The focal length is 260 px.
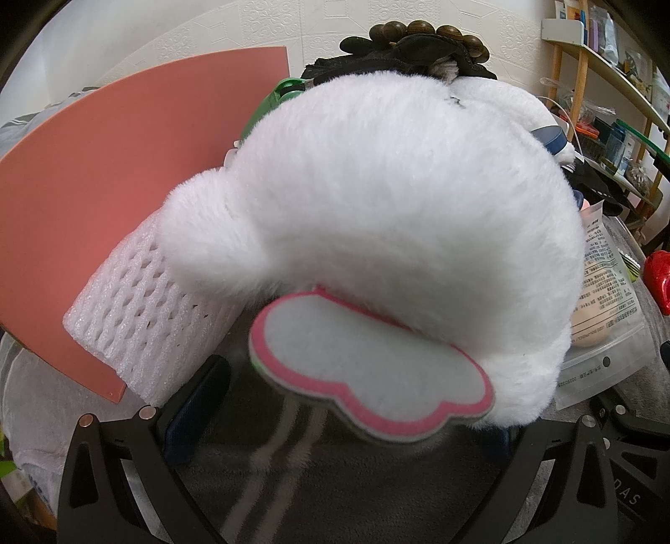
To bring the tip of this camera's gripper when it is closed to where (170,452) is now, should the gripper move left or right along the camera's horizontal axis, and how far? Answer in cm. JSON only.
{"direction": "left", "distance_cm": 5.1}

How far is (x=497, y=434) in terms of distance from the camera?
60 millimetres

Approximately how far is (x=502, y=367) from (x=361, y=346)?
40mm

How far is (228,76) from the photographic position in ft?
0.477

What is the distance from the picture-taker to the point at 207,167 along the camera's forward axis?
0.159 m

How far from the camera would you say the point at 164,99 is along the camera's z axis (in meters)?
0.100

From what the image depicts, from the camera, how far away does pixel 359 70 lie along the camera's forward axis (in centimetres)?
13.4

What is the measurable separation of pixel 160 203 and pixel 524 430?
0.201m

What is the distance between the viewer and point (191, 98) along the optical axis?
12.0 cm

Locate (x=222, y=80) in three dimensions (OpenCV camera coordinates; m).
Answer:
(-0.088, -0.159, 0.141)

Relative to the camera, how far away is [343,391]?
0.044m

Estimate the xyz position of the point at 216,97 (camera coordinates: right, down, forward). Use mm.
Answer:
(-90, -141, 143)

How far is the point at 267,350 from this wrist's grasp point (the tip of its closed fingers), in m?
0.089

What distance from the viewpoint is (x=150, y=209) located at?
11.7 cm

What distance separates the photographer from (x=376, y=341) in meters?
0.053

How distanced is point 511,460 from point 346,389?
0.190 feet

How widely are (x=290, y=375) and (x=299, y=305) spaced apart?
15 millimetres

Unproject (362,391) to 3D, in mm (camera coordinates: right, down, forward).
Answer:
(5, 20, 45)

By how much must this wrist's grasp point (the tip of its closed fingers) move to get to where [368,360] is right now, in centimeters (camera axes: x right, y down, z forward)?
(0.7, -2.0, -8.1)

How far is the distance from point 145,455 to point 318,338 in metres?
0.063
